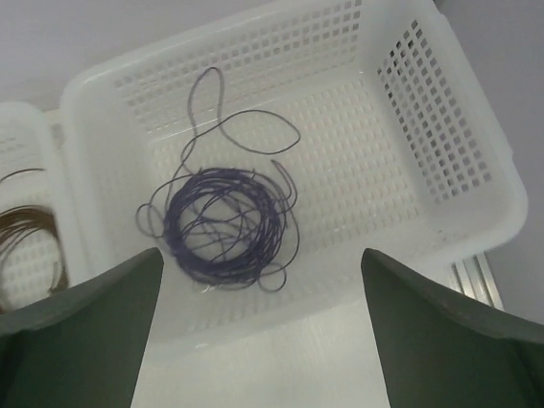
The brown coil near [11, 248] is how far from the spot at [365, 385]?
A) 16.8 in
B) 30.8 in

A

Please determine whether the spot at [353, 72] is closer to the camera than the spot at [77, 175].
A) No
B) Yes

A

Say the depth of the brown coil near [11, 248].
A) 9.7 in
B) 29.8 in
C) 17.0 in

C

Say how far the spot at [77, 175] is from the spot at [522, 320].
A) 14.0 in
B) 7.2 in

A

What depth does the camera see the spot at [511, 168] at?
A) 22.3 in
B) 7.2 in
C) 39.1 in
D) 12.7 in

D

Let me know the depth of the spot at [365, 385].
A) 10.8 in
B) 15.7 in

B

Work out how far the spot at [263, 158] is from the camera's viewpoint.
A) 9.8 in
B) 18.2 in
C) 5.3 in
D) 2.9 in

B

